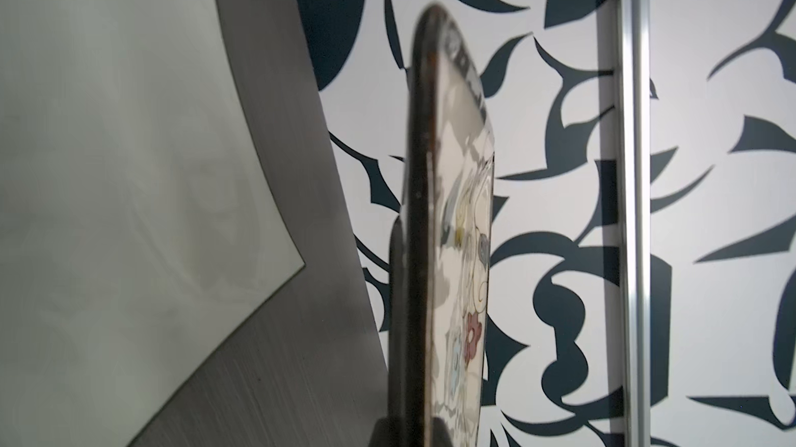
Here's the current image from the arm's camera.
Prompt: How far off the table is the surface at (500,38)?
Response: Its height is 24.5 centimetres.

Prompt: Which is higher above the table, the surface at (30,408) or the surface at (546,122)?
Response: It's the surface at (546,122).

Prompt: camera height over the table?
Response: It's 19.2 centimetres up.

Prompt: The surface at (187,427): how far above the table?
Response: Its height is 0.0 centimetres.

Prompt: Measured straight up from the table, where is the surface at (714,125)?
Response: It's 49.6 centimetres up.

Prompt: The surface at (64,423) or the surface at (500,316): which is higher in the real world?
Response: It's the surface at (500,316).

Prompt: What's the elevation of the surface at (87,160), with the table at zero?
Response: Its height is 1.5 centimetres.

